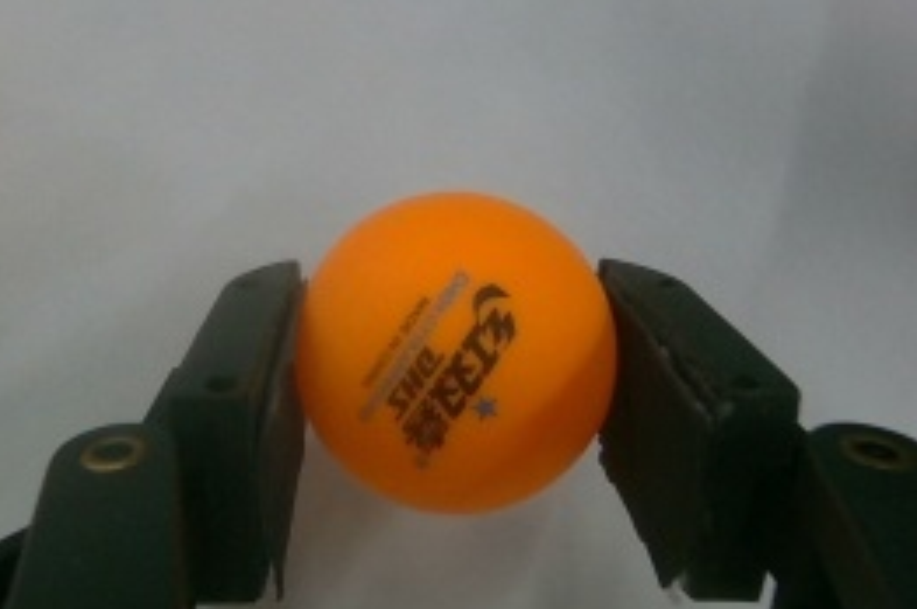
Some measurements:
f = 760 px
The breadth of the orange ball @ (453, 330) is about 3.3 centimetres.
